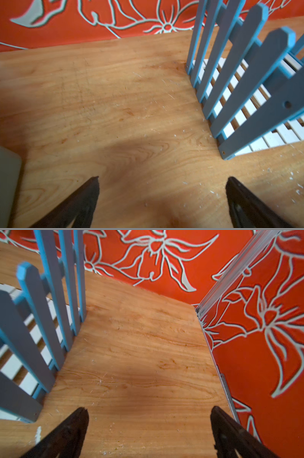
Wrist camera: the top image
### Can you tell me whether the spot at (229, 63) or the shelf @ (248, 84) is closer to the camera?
The shelf @ (248, 84)

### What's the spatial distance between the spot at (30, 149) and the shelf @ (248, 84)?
Around 31 cm

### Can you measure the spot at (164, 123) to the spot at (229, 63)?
Around 13 cm

